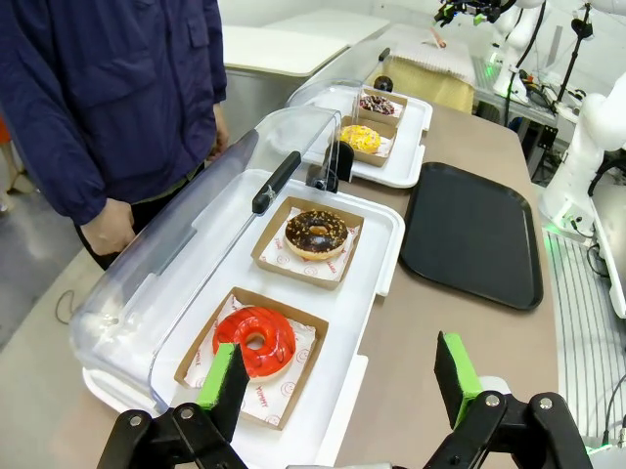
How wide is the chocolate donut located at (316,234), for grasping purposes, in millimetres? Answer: 91 mm.
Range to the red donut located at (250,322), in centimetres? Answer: 39.6 cm.
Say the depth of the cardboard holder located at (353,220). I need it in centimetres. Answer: 56.0 cm.
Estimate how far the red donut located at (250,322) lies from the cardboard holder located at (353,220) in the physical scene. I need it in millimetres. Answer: 248 mm.
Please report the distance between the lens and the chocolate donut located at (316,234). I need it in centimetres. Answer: 52.5 cm.
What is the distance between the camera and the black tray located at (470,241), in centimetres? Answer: 58.9 cm.
